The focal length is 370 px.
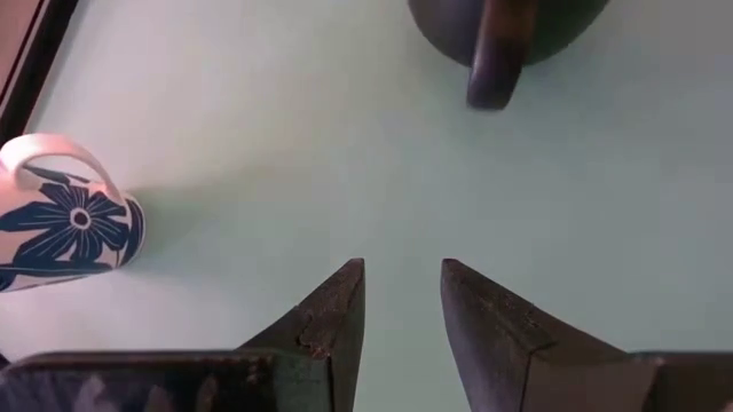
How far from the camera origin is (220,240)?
10.82 inches

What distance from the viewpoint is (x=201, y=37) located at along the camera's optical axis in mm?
293

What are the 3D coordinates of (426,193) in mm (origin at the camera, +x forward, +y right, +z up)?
(232, 35, 10)

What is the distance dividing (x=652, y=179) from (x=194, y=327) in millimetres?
313

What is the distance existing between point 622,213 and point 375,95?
0.530 feet

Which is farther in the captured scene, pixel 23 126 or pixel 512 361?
pixel 23 126

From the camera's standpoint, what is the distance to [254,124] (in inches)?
10.73

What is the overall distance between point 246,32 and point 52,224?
18.4cm

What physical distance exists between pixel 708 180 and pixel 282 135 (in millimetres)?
252

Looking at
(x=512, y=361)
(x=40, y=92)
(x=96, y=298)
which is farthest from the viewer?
(x=40, y=92)

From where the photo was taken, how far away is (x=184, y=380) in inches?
1.41

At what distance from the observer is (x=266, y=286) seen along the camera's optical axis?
26.1 centimetres

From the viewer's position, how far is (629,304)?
0.196 meters

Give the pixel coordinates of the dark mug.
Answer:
(505, 28)

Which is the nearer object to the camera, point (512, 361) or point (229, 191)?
point (512, 361)

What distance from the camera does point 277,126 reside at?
26.7 centimetres

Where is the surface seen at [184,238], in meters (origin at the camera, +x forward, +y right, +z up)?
(0.285, -0.142, -0.022)

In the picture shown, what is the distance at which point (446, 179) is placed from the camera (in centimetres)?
22.9
